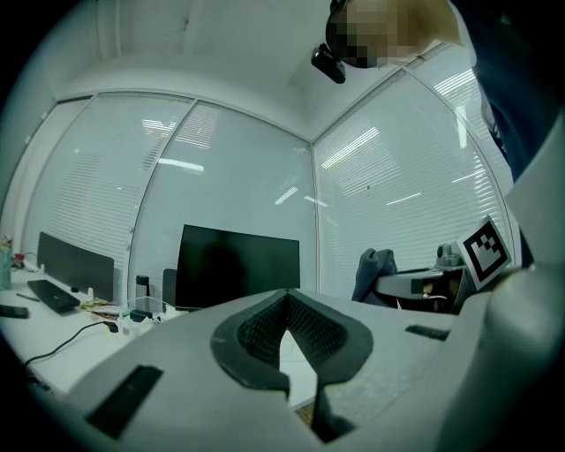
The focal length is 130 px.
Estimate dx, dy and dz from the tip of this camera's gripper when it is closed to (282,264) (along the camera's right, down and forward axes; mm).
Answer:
(-18, 167, 605)

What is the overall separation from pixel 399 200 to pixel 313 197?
2.400ft

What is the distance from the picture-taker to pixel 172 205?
2.137ft

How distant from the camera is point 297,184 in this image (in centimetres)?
115.6

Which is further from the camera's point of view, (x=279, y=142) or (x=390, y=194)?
(x=279, y=142)

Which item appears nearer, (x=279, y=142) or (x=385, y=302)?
(x=385, y=302)

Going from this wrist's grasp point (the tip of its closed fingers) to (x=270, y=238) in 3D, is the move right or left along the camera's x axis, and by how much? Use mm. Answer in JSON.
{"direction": "left", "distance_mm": 81}

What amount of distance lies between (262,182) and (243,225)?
0.37 metres

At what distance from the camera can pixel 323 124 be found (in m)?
1.27

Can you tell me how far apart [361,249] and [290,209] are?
23.40 inches

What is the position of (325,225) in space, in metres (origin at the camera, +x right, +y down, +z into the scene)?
(0.347, 0.009, 1.087)

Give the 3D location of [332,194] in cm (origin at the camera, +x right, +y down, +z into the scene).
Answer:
(40.6, -25.1, 106.5)

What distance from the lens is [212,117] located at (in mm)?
877

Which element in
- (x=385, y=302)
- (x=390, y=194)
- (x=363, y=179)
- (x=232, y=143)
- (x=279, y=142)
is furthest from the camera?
(x=279, y=142)

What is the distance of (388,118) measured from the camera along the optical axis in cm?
64.5

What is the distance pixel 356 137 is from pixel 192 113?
138.8 centimetres

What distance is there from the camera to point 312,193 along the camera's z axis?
1.22 m

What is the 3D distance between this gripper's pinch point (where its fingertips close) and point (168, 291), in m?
0.75

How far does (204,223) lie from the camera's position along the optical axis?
729mm

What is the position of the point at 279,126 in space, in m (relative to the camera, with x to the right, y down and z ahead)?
(-0.047, -1.021, 1.205)

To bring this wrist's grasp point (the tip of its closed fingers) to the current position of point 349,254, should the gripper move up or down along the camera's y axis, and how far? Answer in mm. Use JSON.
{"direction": "down", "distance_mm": 154}

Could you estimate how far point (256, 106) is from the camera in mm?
1114

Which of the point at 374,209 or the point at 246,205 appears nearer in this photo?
the point at 374,209

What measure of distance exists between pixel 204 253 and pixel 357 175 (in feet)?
3.52

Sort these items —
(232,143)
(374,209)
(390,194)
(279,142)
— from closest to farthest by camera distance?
(390,194) → (374,209) → (232,143) → (279,142)

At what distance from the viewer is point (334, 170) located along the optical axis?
3.543ft

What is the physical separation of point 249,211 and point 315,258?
0.65 meters
